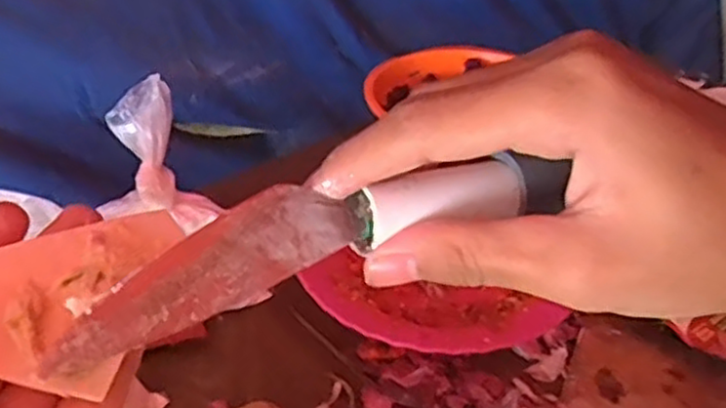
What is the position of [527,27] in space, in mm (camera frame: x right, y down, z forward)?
(266, -285, 1196)

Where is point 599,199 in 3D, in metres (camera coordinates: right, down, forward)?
(0.062, -0.001, 0.194)

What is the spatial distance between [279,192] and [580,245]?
3.29 inches

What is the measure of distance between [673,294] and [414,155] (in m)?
0.076

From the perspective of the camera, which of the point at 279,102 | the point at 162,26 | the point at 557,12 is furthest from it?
the point at 557,12

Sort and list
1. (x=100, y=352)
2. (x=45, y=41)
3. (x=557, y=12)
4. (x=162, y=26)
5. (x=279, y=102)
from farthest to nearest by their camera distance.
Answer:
(x=557, y=12), (x=279, y=102), (x=162, y=26), (x=45, y=41), (x=100, y=352)

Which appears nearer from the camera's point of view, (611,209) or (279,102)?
(611,209)

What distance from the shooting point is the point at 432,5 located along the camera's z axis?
107.4cm

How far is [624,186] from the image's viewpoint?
0.611 ft

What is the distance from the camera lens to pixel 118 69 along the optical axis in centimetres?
76.9

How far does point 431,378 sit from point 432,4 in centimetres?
71.8

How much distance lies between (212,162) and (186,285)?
0.740 meters

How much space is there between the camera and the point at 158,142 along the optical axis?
479mm

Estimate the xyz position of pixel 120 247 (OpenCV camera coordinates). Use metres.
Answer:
(-0.070, 0.013, 0.215)

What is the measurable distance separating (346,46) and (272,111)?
135 mm

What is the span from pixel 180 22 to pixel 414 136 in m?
0.669

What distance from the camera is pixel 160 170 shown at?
484 mm

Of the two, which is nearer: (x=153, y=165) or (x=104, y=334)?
(x=104, y=334)

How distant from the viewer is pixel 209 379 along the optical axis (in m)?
0.494

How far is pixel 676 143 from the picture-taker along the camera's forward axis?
182 mm

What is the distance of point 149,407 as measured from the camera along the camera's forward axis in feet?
1.491

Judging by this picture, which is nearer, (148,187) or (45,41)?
(148,187)

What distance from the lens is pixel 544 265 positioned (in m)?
0.196
